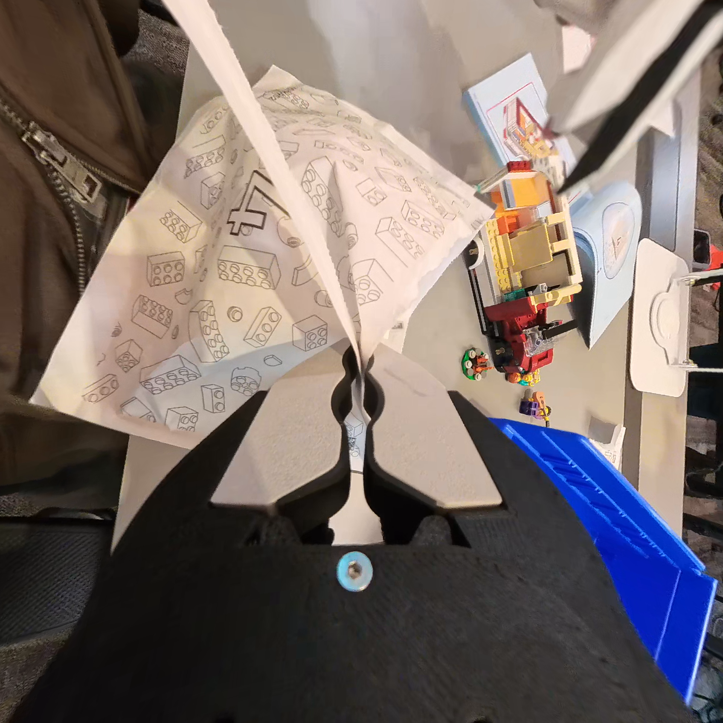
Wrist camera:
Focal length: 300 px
Query: Would the surface at [651, 641] be farther from the viewpoint than the surface at [423, 614]?
Result: Yes.
Query: Would the surface at [264, 470] be farther from the viewpoint than the surface at [354, 495]?
Result: No.
Query: Would the surface at [511, 295] be farther from the viewpoint than the surface at [359, 412]?
Result: Yes.
Query: The surface at [73, 101] is how far from the camera (centimetres)? Just the number.
Result: 15.6
